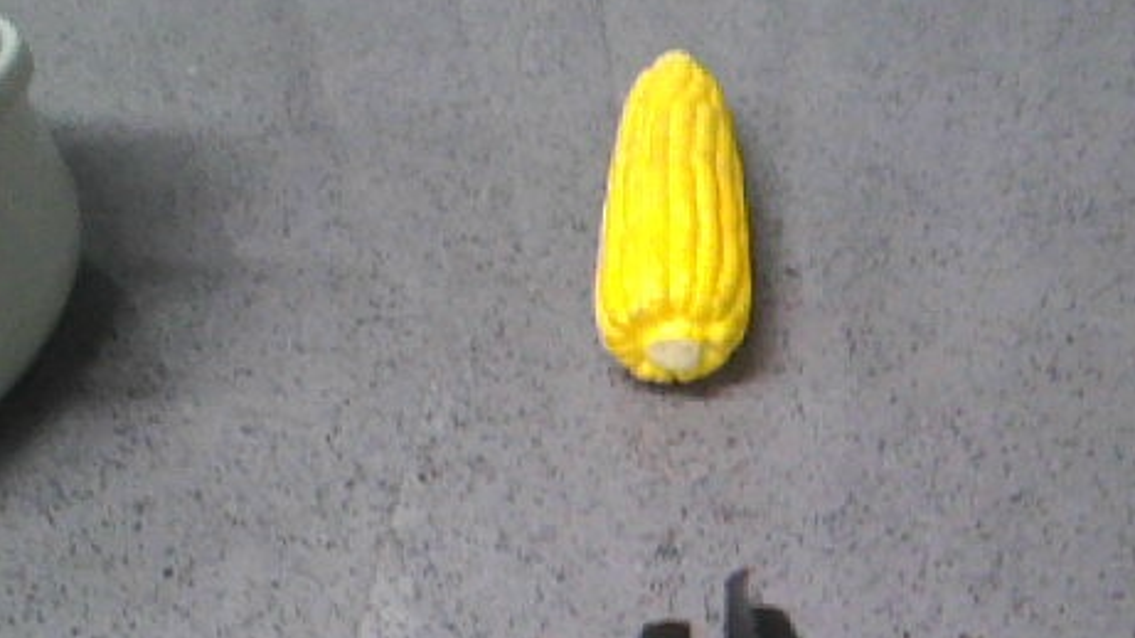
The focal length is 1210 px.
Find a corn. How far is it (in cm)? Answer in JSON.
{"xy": [673, 272], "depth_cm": 38.0}
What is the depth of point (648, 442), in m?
0.39
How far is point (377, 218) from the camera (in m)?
0.48
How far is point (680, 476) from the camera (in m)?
0.38
